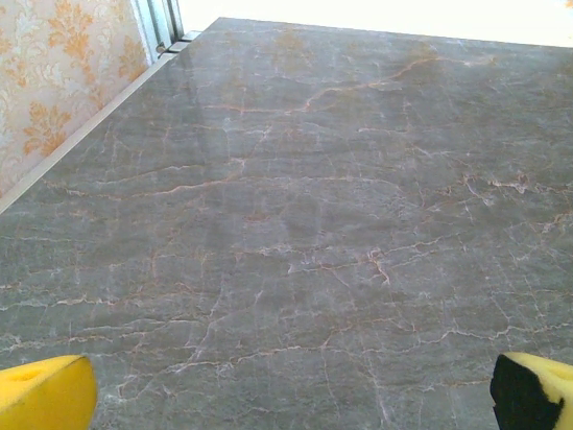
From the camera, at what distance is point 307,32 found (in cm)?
42.2

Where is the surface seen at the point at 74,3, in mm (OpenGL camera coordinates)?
(-189, 189, -366)

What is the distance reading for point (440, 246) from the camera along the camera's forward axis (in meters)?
0.218

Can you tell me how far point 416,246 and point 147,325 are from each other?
0.464 feet

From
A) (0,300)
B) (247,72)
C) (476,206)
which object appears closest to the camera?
(0,300)

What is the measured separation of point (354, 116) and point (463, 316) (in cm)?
17.4

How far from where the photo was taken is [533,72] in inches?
13.74

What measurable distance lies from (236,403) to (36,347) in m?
0.097

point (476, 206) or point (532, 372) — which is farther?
point (476, 206)

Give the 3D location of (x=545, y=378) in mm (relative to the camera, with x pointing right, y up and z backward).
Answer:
(48, -30, -75)

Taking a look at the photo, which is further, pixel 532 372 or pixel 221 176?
pixel 221 176

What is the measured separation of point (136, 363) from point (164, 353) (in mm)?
12

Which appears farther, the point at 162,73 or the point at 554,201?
the point at 162,73

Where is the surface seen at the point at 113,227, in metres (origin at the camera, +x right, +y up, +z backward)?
(-0.100, -0.007, -0.235)

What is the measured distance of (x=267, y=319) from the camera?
0.189m

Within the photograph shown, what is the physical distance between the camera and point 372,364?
17.3 cm

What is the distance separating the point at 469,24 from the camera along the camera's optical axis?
39.4 cm

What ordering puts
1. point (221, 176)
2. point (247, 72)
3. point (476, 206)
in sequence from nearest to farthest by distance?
point (476, 206) < point (221, 176) < point (247, 72)

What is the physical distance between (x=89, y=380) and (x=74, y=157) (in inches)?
9.01

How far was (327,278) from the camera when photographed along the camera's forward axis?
0.206 meters

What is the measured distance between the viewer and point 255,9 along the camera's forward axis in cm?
44.6

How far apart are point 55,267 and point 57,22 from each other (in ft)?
0.818

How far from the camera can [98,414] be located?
16.1 centimetres
